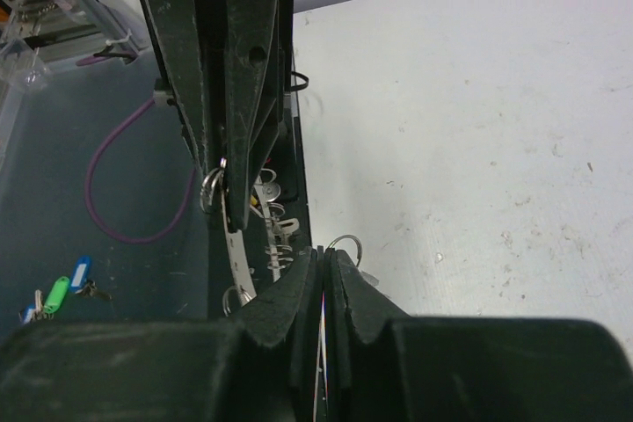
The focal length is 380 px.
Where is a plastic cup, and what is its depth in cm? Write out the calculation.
Location: (0, 53)
Edges: (0, 78), (20, 39)
Apparent size = √((20 - 0)² + (78 - 39)²) = 44 px
True size ≈ 7.9 cm
Depth = focal length · true size / apparent size = 380 · 7.9 / 44 = 68.2 cm
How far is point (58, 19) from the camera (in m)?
0.743
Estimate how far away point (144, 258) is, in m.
0.504
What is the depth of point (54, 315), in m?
0.487
